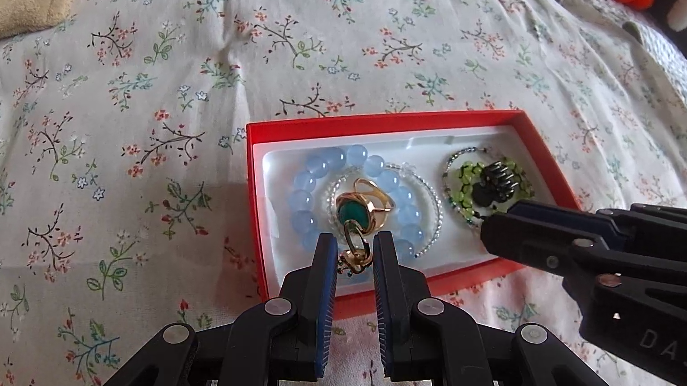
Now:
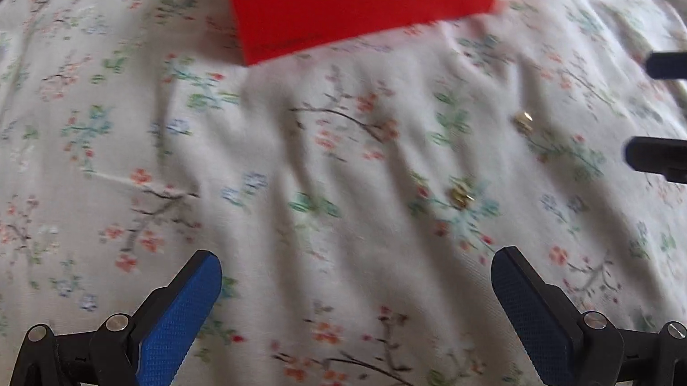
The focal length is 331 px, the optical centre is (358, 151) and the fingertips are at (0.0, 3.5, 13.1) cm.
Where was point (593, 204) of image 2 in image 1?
out of view
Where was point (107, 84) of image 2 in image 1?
[105, 301]
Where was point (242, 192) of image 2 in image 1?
out of view
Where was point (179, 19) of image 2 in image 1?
[188, 231]
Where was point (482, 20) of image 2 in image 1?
[525, 277]
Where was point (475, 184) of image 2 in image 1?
out of view
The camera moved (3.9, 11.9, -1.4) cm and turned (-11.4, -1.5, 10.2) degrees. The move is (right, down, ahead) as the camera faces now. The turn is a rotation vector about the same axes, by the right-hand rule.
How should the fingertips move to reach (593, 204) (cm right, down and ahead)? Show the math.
In image 1: out of view, so can't triangulate
Estimated depth: about 14.7 cm
Right of the camera: about 13.0 cm
Down from the camera: about 2.9 cm
From the fingertips = (right, down, depth) - fingertips = (13.0, 2.9, 14.7) - (0.0, 3.5, 13.1) = (13.0, -0.6, 1.6) cm
Is that point where the fingertips would close? no
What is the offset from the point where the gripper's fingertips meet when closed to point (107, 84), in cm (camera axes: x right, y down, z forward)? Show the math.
In image 1: (105, 301)
Lens distortion: too large to triangulate
Estimated depth: about 16.2 cm
Right of the camera: about -16.0 cm
Down from the camera: about -4.3 cm
From the fingertips = (right, down, depth) - fingertips = (-16.0, -4.3, 16.2) - (0.0, 3.5, 13.1) = (-16.0, -7.8, 3.1) cm
Is that point where the fingertips would close? no
